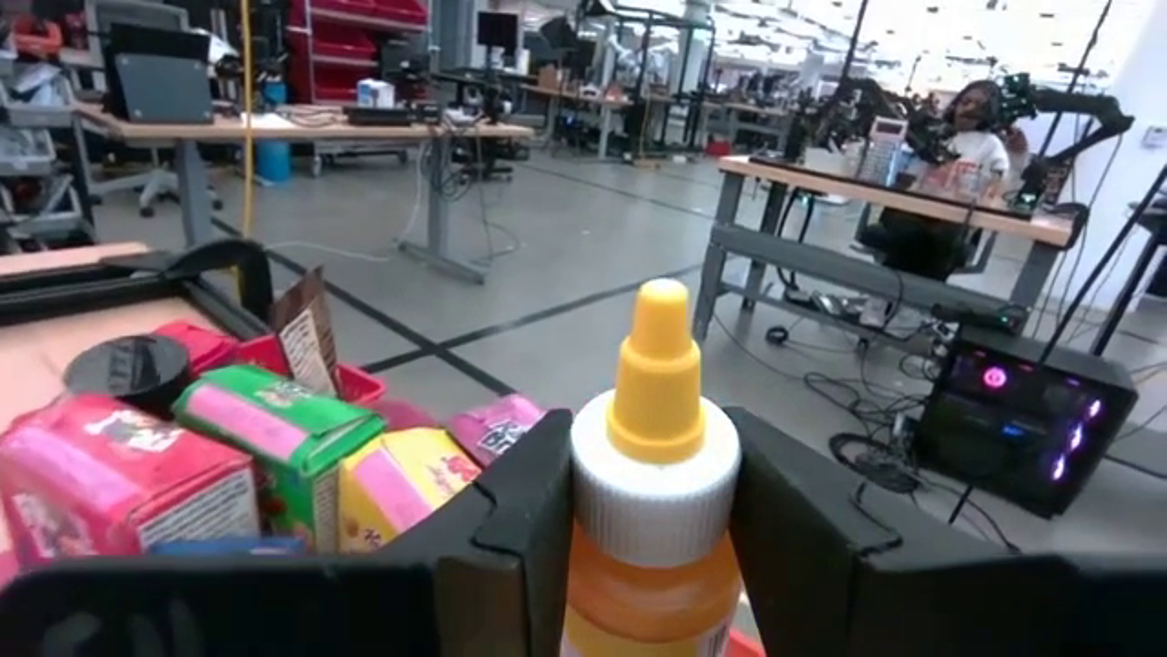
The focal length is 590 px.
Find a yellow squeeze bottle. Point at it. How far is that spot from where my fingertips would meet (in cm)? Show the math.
Where the fingertips would meet: at (644, 434), depth ≈ 10.9 cm
Yellow squeeze bottle: at (653, 583), depth ≈ 8.9 cm
Forward = object depth - fingertip depth = 8.9 - 10.9 = -2.0 cm
Right of the fingertips ≈ 0.0 cm
Down from the fingertips ≈ 1.9 cm
Total distance = √(forward² + right² + down²) = √((-2.0)² + 0.0² + 1.9²) = 2.8 cm
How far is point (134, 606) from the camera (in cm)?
3.5
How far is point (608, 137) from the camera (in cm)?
459.9
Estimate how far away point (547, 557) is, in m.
0.075
